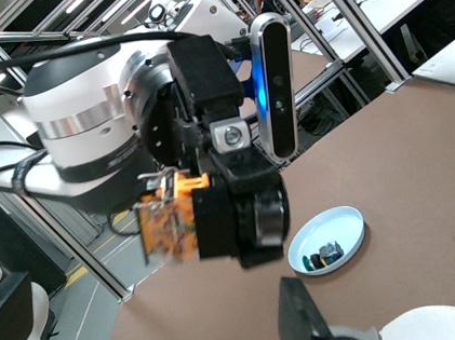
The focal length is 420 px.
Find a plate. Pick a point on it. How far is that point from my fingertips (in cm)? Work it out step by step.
Where the fingertips would meet: at (158, 285), depth ≈ 16.4 cm
Plate: at (338, 223), depth ≈ 92.0 cm
Ahead = object depth - fingertip depth = 92.0 - 16.4 = 75.6 cm
Right of the fingertips ≈ 34.7 cm
Down from the fingertips ≈ 14.0 cm
Distance = √(ahead² + right² + down²) = √(75.6² + 34.7² + 14.0²) = 84.4 cm
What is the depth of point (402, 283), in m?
0.685
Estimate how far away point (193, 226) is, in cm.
23.8
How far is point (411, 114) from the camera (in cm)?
108.1
